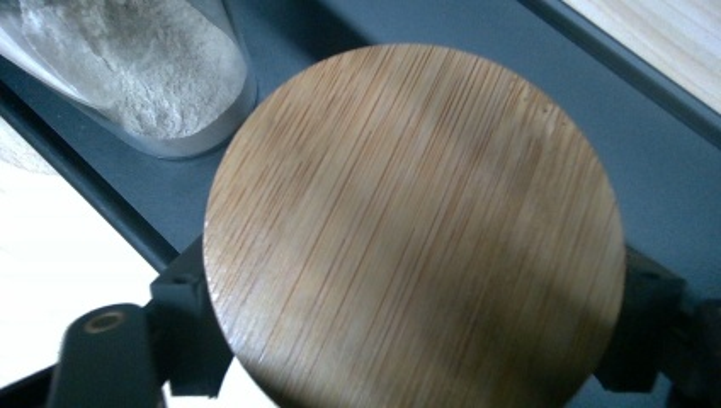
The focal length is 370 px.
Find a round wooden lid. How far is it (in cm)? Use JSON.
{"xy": [414, 235], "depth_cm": 5.6}
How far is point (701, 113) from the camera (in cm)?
15.8
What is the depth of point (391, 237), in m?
0.056
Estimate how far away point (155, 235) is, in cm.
14.0
